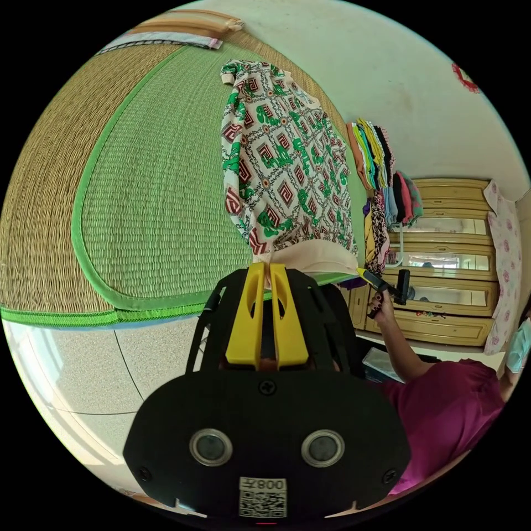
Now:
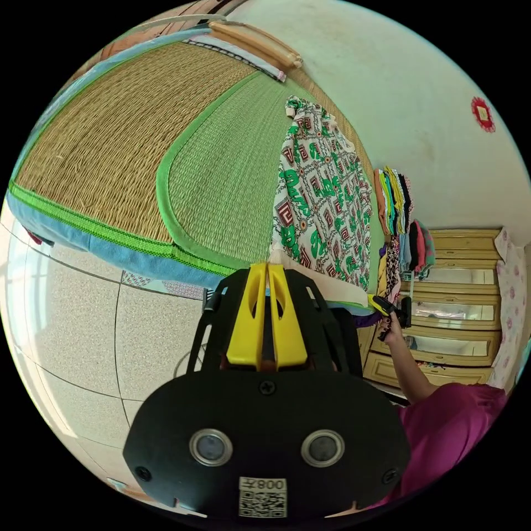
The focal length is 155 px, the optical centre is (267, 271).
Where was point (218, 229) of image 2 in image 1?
[153, 273]
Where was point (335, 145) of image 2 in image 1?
[294, 103]
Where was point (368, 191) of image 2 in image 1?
[341, 149]
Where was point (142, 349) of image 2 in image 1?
[150, 361]
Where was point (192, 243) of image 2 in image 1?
[132, 300]
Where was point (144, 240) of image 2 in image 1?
[91, 315]
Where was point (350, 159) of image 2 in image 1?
[316, 115]
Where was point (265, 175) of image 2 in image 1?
[196, 174]
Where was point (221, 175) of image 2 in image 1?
[137, 203]
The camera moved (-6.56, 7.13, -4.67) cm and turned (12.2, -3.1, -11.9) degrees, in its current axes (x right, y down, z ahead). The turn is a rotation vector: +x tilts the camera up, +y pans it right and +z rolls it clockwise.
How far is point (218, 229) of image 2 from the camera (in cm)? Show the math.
Match in image 1: (153, 273)
Lens distortion: too large to triangulate
Estimated depth ≈ 22.2 cm
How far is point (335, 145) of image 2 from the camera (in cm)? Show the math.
Match in image 1: (294, 103)
Lens distortion: too large to triangulate
Estimated depth ≈ 50.2 cm
